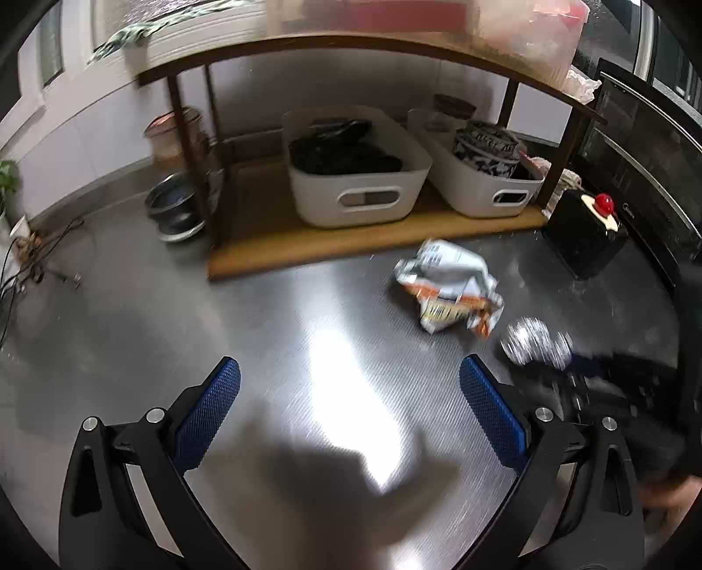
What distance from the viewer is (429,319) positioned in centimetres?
19.5

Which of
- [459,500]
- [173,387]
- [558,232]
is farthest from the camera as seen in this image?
[558,232]

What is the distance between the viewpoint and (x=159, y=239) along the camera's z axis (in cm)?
26.2

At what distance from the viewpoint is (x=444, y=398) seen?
0.177 m

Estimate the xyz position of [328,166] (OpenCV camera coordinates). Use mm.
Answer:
(-26, -135, 292)

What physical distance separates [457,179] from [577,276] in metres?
0.201

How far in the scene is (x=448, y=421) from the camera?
166 mm

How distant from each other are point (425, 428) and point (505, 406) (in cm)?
11.0

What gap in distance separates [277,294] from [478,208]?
23.8 cm

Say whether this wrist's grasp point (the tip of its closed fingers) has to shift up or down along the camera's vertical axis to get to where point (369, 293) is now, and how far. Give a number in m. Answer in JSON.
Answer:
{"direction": "up", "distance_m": 0.025}

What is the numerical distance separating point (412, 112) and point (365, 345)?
33.5 centimetres

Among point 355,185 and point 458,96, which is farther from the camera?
point 458,96

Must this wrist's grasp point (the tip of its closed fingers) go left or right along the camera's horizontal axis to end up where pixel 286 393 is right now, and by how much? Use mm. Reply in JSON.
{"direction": "left", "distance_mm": 45}

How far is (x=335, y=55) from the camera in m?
0.277

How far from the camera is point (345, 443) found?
15.6 cm

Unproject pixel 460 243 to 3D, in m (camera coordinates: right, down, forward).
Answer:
(0.121, -0.044, 0.277)

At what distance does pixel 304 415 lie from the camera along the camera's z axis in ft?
0.545

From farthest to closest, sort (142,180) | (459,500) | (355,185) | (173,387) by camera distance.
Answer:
1. (142,180)
2. (355,185)
3. (173,387)
4. (459,500)

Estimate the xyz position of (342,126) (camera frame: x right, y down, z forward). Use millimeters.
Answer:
(-12, -223, 339)

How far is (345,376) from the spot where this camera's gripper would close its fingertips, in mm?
64

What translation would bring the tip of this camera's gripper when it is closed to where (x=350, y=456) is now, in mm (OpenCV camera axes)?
(0, 79, 20)

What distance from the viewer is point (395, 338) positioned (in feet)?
0.675

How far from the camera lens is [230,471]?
0.136 meters

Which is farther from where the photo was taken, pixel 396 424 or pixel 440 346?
pixel 440 346

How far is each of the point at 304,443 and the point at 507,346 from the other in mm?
164

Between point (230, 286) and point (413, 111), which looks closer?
point (230, 286)

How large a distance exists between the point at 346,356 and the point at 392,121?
0.291m
